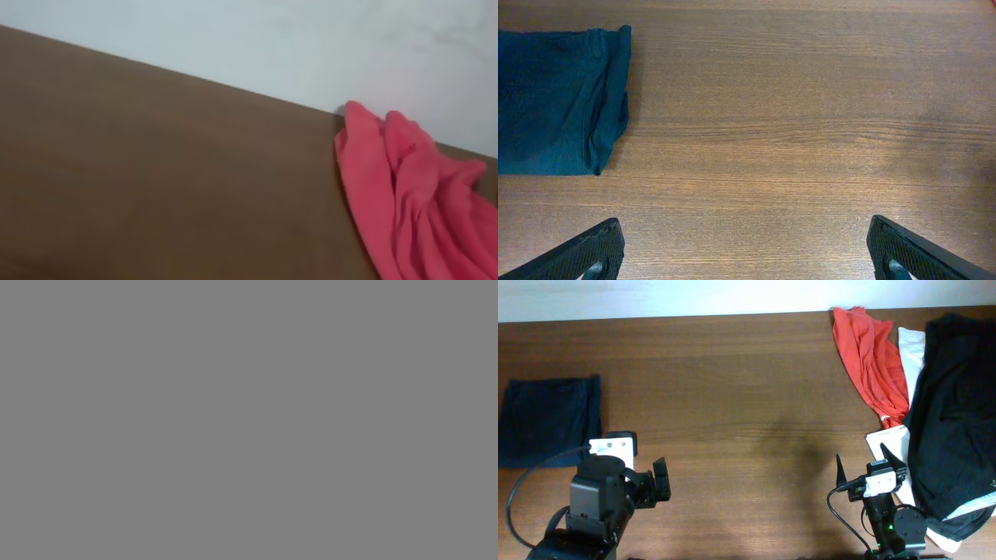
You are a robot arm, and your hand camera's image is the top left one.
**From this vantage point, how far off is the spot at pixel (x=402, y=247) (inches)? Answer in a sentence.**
From where the picture was taken, the spot at pixel (x=402, y=247) is about 15.3 in away.

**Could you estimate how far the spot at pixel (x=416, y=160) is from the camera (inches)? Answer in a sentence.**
The spot at pixel (x=416, y=160) has a depth from the camera of 19.4 in.

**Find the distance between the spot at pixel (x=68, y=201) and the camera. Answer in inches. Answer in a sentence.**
In camera coordinates, the spot at pixel (x=68, y=201) has a depth of 15.1 in.

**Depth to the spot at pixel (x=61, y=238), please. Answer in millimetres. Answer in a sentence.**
From the lens, the spot at pixel (x=61, y=238) is about 347 mm away.

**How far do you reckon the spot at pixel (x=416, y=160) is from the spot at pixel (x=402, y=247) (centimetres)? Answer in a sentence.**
The segment joining the spot at pixel (x=416, y=160) and the spot at pixel (x=402, y=247) has a length of 13.6 cm.

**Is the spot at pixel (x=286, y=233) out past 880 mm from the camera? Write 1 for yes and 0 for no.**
0

